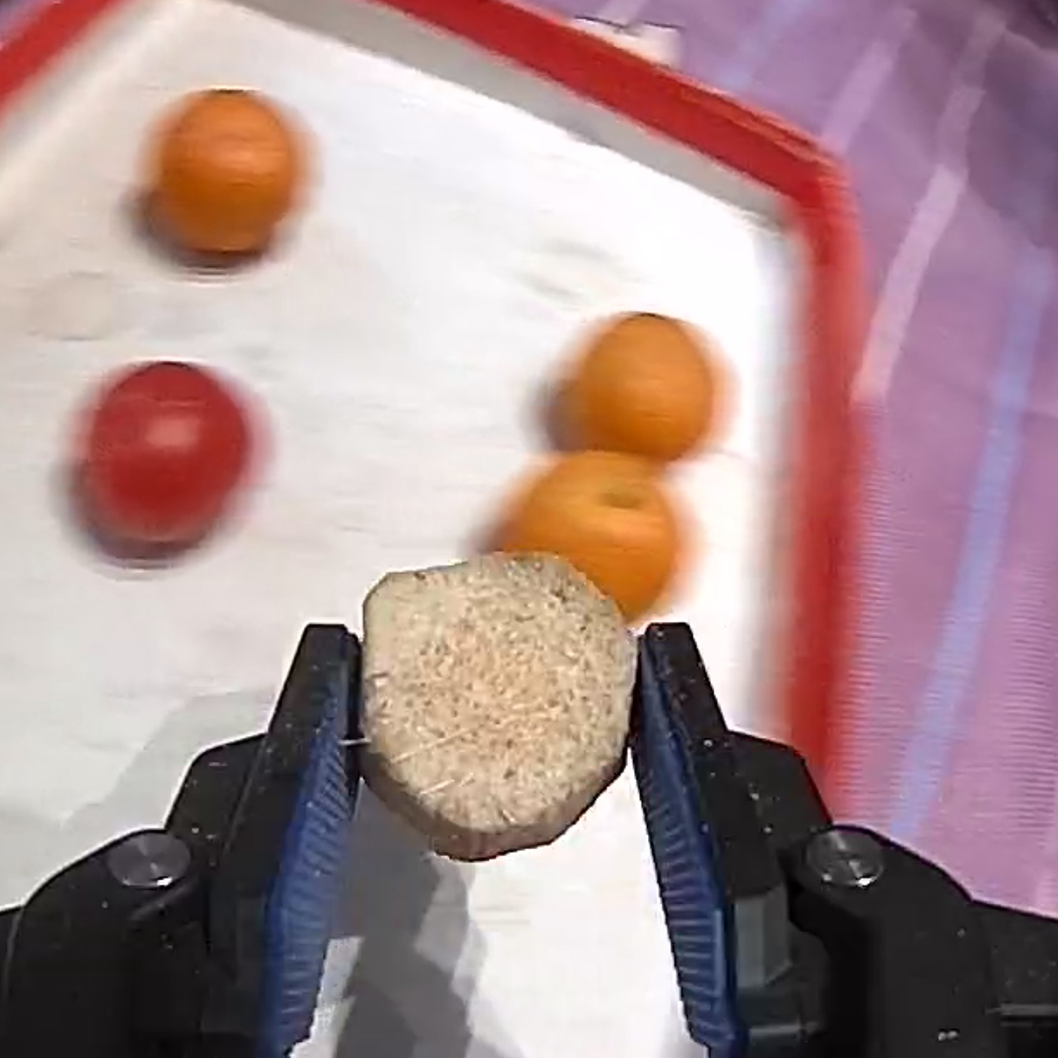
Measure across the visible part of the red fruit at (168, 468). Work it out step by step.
Real span ≈ 3.0 cm
Endpoints: (88, 407), (229, 515)
Apparent span = √((229 − 88)² + (515 − 407)²) = 178 px
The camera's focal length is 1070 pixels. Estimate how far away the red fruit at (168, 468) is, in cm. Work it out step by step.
Depth = focal length × real span / apparent span = 1070 × 3.0 / 178 = 18.0 cm
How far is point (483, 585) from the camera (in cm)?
12.0
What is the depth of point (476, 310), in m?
0.243
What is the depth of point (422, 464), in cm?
21.2
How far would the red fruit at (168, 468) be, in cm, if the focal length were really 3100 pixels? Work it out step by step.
Depth = focal length × real span / apparent span = 3100 × 3.0 / 178 = 52.2 cm
